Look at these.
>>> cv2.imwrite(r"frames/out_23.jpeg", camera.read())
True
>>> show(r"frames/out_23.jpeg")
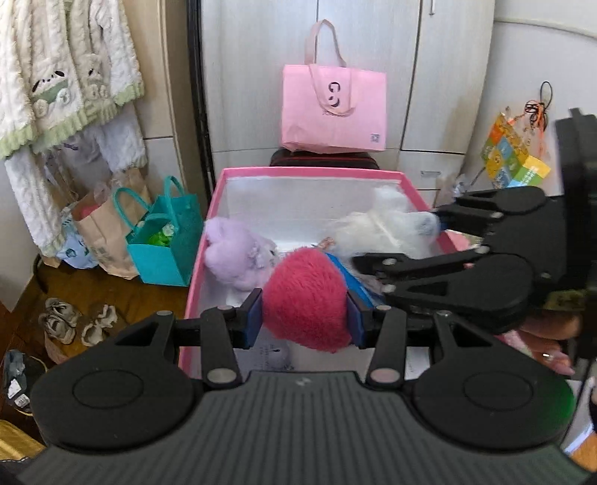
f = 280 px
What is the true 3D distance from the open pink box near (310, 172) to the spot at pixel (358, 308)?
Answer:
204 millimetres
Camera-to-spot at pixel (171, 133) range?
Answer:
951 millimetres
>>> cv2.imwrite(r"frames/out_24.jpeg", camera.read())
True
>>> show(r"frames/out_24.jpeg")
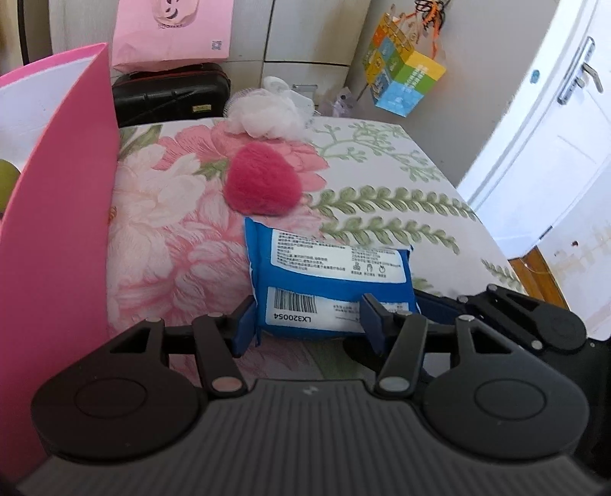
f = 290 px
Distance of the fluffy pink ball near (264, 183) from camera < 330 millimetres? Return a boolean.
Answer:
true
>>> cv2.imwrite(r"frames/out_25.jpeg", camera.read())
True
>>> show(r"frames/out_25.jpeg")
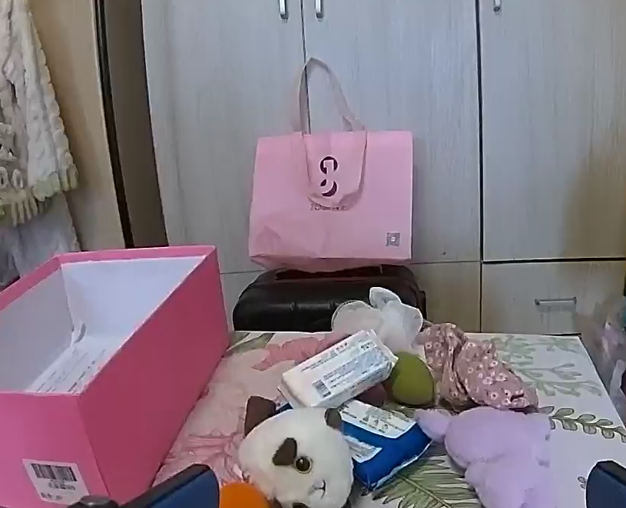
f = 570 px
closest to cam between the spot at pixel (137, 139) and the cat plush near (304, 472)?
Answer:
the cat plush near (304, 472)
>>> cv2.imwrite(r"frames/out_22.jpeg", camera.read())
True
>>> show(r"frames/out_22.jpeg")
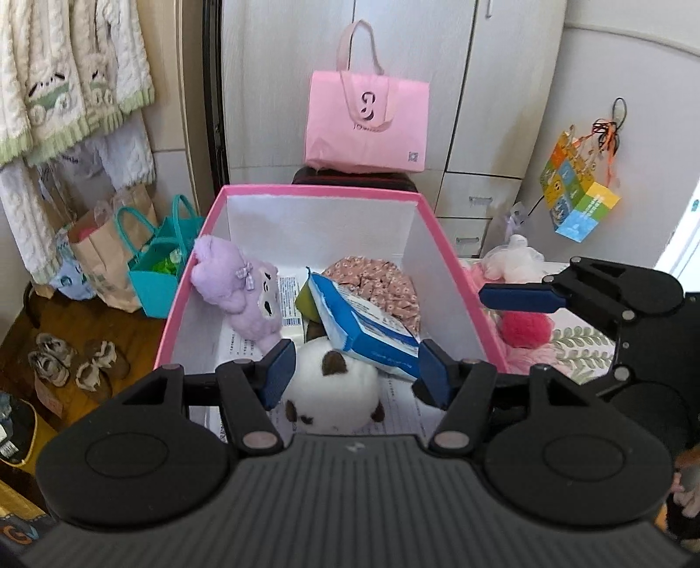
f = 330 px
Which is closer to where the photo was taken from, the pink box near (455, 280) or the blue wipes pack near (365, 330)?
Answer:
the blue wipes pack
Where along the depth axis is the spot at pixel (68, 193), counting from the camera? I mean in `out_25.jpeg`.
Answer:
1412 millimetres
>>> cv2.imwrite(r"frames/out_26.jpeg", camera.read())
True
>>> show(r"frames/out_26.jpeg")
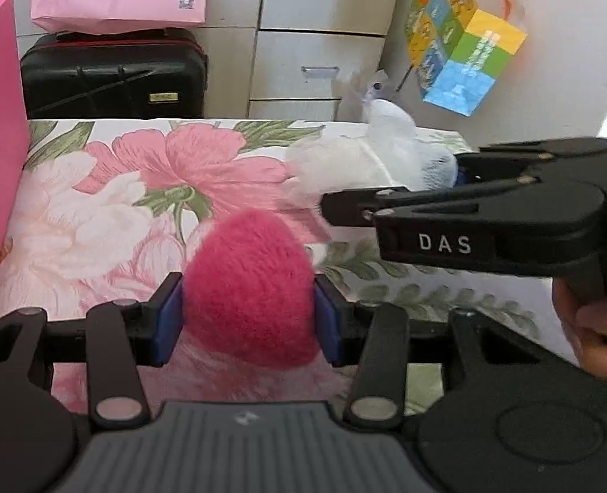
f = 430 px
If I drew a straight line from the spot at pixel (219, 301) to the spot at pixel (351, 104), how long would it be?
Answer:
1013 millimetres
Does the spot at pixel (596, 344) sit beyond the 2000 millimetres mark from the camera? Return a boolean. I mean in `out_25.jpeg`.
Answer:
false
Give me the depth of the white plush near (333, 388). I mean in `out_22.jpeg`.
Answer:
204 millimetres
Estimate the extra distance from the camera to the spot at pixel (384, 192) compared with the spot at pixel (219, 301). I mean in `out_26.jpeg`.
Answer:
52 millimetres
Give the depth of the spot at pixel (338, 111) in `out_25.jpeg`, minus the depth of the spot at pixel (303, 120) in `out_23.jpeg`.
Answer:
397 millimetres
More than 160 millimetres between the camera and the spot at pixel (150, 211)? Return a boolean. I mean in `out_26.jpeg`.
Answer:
true
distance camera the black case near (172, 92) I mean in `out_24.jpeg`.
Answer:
582 millimetres
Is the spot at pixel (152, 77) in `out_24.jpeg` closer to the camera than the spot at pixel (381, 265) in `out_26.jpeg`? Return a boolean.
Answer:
false
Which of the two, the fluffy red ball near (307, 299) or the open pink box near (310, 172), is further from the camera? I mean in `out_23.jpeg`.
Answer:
the open pink box
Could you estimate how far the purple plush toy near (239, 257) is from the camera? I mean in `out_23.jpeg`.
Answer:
202 millimetres
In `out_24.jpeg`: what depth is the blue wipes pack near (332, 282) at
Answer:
162 millimetres
